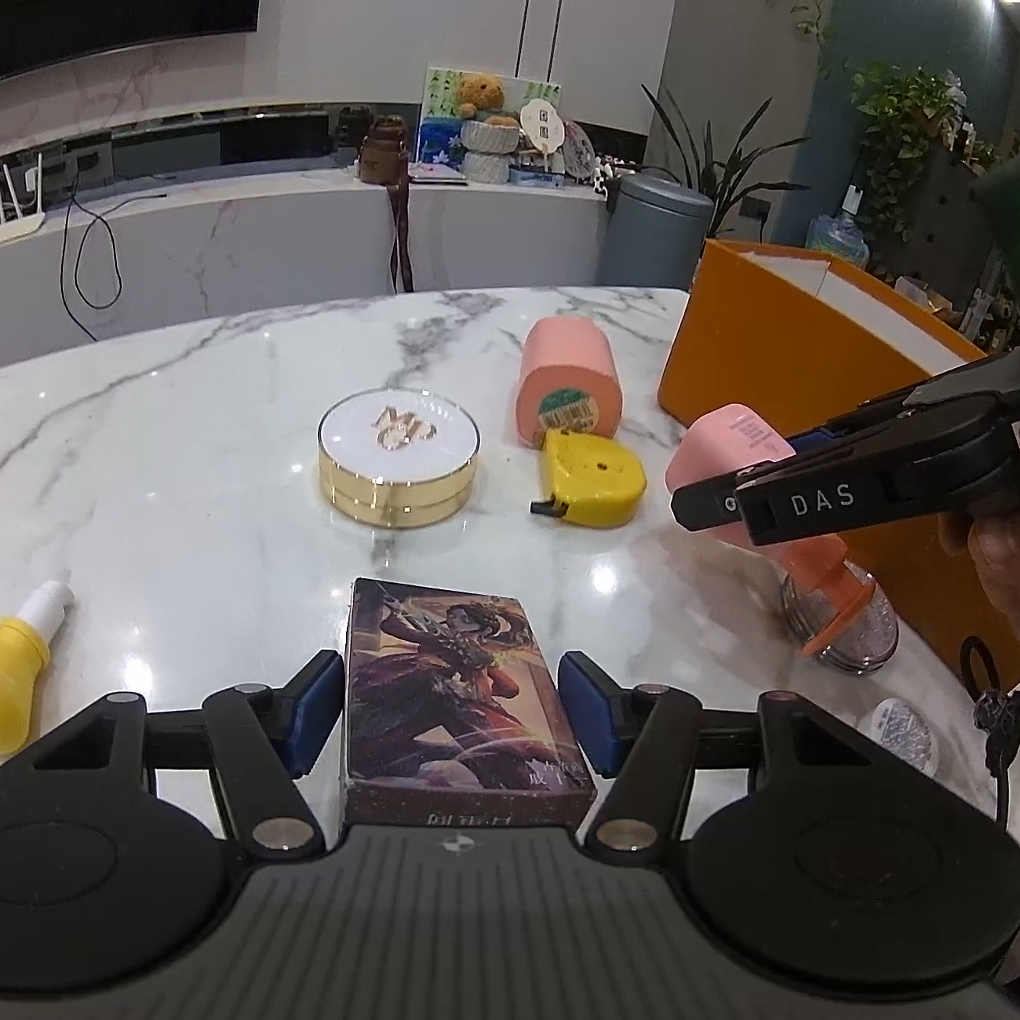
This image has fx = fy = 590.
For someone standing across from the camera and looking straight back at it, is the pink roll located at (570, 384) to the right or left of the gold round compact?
left

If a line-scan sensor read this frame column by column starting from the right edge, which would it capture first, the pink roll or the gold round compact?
the pink roll

